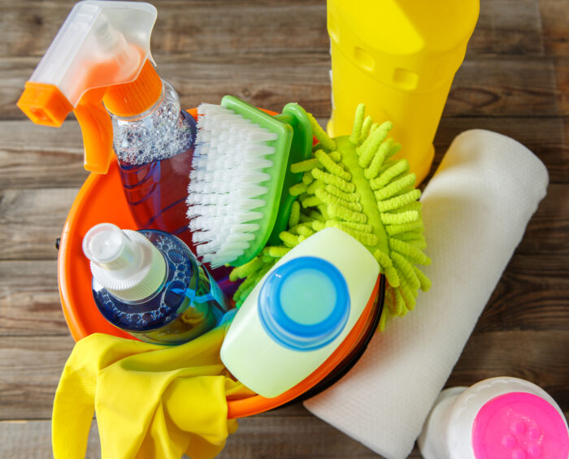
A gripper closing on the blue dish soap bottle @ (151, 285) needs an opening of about 6.5 centimeters.
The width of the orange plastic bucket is 21.9 centimeters.
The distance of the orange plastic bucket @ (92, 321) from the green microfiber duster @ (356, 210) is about 20.0 centimeters.
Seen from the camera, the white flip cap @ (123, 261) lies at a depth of 43.7 centimeters.
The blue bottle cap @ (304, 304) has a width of 5.3 centimeters.
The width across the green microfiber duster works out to 13.6 centimeters.
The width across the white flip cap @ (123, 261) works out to 3.6 centimeters.
